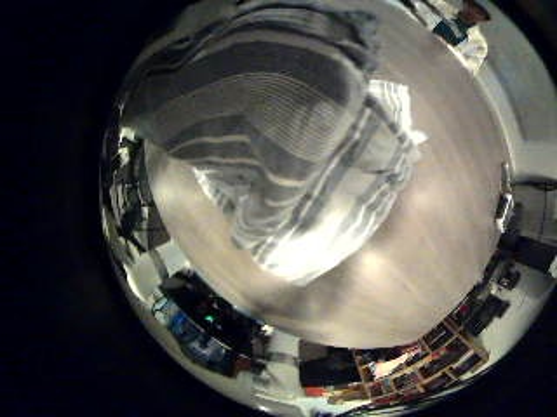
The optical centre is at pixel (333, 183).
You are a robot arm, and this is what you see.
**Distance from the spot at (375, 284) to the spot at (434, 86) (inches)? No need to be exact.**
20 in.

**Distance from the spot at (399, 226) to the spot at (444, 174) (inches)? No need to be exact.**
6 in.

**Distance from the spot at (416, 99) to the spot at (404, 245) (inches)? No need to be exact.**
12 in.

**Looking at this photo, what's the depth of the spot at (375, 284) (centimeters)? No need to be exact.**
22 cm.

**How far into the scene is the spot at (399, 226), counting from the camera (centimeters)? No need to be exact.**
23 cm.

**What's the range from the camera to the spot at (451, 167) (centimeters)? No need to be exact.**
24 cm.

